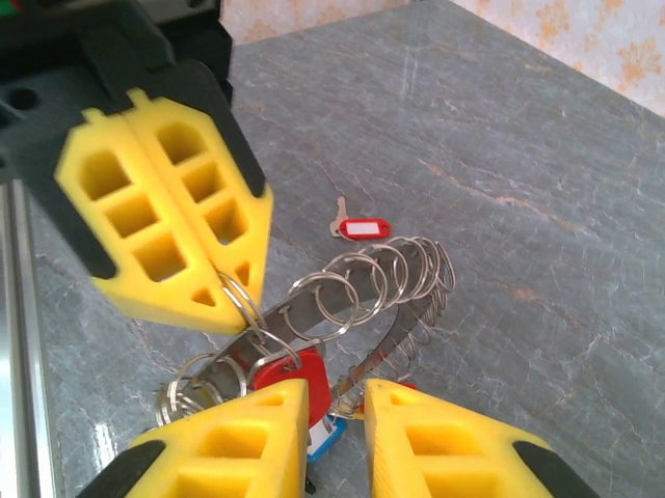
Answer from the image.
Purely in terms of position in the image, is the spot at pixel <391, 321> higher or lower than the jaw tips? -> Higher.
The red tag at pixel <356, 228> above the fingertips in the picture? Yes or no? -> Yes.
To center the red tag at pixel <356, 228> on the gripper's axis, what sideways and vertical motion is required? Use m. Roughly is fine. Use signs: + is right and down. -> 0.02, 0.08
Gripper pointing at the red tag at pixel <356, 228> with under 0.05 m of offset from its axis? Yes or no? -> No.
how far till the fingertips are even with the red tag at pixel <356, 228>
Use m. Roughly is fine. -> 0.28
